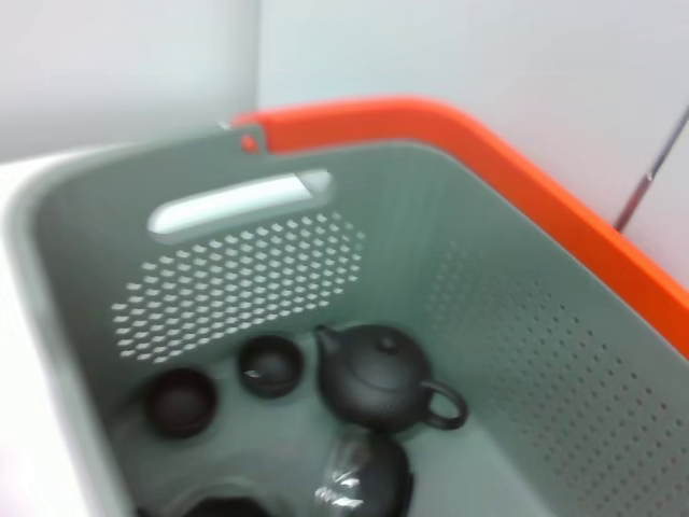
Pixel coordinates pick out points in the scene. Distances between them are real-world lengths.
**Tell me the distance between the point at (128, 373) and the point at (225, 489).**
3.7 in

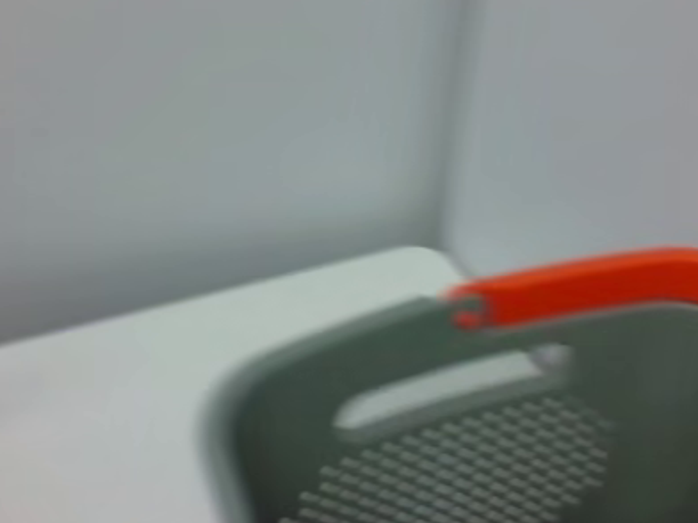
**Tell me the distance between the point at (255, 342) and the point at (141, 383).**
3.0 in

